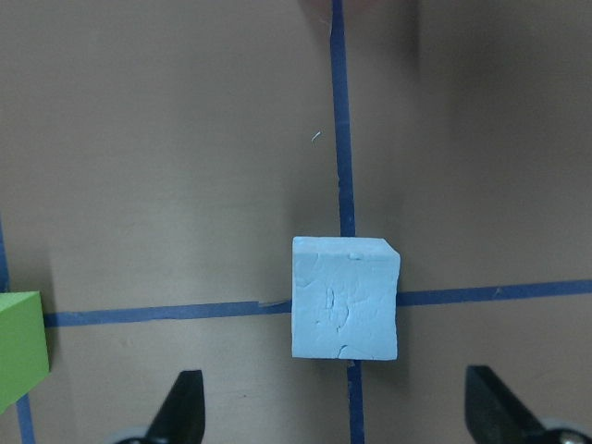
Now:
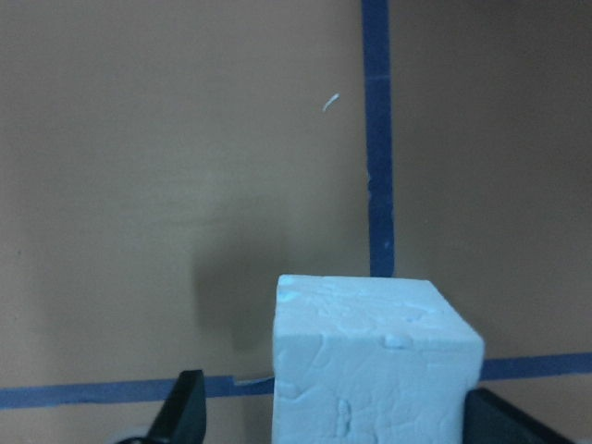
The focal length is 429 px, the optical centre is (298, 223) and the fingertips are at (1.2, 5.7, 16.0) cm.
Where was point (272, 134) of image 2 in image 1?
[283, 154]
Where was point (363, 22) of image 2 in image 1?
[334, 92]
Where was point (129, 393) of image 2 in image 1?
[194, 312]
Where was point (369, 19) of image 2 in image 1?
[337, 91]
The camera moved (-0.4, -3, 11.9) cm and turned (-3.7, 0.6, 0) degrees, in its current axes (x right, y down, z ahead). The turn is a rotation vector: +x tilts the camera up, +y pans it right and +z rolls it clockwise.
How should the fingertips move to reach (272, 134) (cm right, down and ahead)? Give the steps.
Match in image 1: (283, 154)
Lens distortion: small
With the camera's turn undone = (283, 154) rotated by (3.7, -0.6, 0) degrees = (278, 125)
Disparity in y = 125 - 134 = -9 px, too small to triangulate
Estimated depth ≈ 16.5 cm
Right of the camera = (x - centre x) · depth / focal length = (272 - 298) · 16.5 / 429 = -1.0 cm
Down from the camera = (y - centre y) · depth / focal length = (134 - 223) · 16.5 / 429 = -3.4 cm
From the fingertips = (right, down, depth) - fingertips = (-1.0, -3.4, 16.5) - (1.2, 5.7, 16.0) = (-2.2, -9.1, 0.5) cm
Would closing now pinch that exact spot? no
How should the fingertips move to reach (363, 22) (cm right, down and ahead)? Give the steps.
Match in image 1: (334, 92)
Lens distortion: small
With the camera's turn undone = (334, 92) rotated by (3.7, -0.6, 0) degrees = (330, 61)
Disparity in y = 61 - 22 = 39 px
Pixels from centre = 61 - 223 = -162 px
Depth = (focal length · move down - pixels from centre · move ahead) / disparity = (429 · (-3) - (-162) · 11.9) / 39 = (-1287 - (-1927.8)) / 39 = 640.8 / 39 = 16.4 cm
Right of the camera = (x - centre x) · depth / focal length = (363 - 298) · 16.4 / 429 = 2.5 cm
Down from the camera = (y - centre y) · depth / focal length = (22 - 223) · 16.4 / 429 = -7.7 cm
From the fingertips = (right, down, depth) - fingertips = (2.5, -7.7, 16.4) - (1.2, 5.7, 16.0) = (1.3, -13.4, 0.4) cm
Would closing now pinch that exact spot? no
